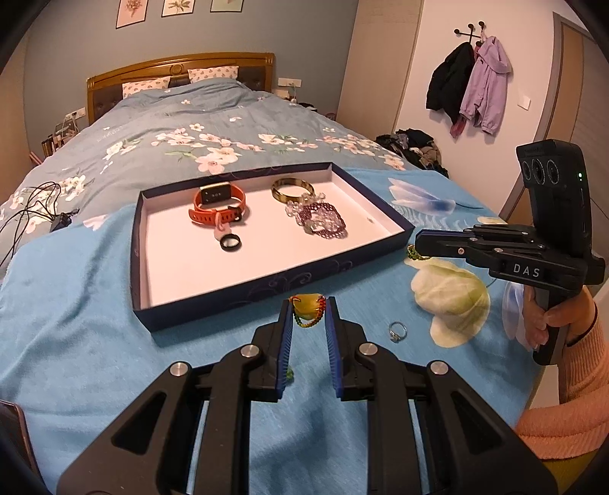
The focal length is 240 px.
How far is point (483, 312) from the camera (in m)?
0.210
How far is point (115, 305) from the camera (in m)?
0.152
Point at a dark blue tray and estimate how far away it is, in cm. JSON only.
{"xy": [266, 284], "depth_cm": 18.1}
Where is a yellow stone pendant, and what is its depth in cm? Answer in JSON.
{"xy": [306, 305], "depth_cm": 12.4}
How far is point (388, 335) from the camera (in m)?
0.184
